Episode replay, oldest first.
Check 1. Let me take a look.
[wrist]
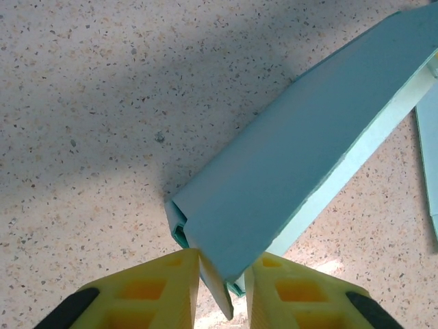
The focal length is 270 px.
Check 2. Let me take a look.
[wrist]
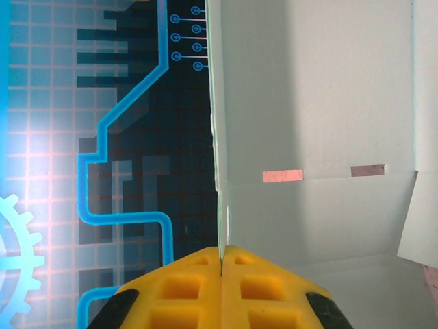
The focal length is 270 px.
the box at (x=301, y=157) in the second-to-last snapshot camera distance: 94 mm
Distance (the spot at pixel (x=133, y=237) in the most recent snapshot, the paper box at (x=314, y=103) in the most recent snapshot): 392 mm
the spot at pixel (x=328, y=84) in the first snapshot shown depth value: 116 mm
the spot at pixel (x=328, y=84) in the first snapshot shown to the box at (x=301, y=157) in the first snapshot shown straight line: 43 mm
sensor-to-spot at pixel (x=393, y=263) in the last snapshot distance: 142 mm
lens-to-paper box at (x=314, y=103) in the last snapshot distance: 134 mm
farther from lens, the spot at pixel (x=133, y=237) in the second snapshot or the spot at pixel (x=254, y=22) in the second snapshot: The spot at pixel (x=133, y=237) in the second snapshot
